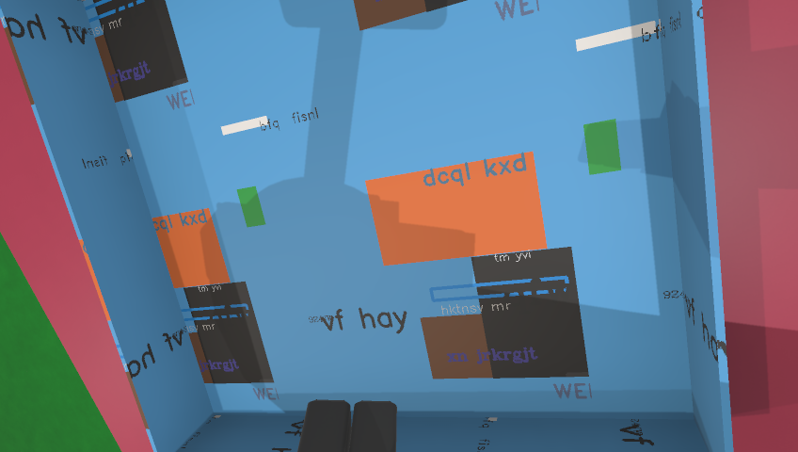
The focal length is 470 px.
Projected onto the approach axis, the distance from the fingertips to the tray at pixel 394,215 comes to 14 cm.
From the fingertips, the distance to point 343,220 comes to 15 cm.
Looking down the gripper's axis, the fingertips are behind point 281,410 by 12 cm.
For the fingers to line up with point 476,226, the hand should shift 4 cm right.
